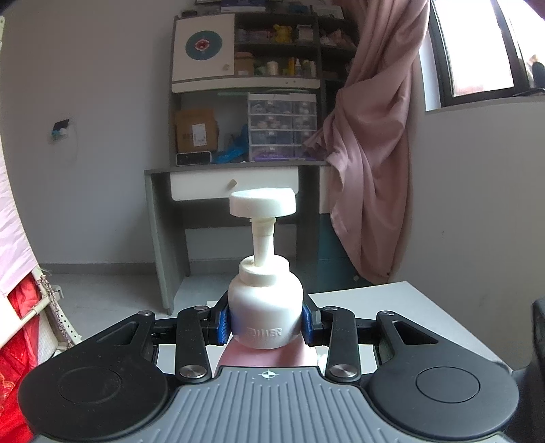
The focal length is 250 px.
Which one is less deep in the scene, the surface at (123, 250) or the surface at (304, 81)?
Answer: Between the surface at (123, 250) and the surface at (304, 81), the one closer to the camera is the surface at (304, 81).
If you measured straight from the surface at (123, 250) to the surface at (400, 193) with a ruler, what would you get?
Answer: The actual distance between the surface at (123, 250) and the surface at (400, 193) is close to 1.85 meters.
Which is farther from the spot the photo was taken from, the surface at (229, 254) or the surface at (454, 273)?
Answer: Between the surface at (229, 254) and the surface at (454, 273), the object deeper in the scene is the surface at (229, 254).
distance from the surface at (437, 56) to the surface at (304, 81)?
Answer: The distance separating the surface at (437, 56) and the surface at (304, 81) is roughly 0.79 meters.
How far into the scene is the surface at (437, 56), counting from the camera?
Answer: From the lens, the surface at (437, 56) is about 0.75 meters away.
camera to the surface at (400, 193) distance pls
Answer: The camera's distance to the surface at (400, 193) comes out to 1.07 meters.
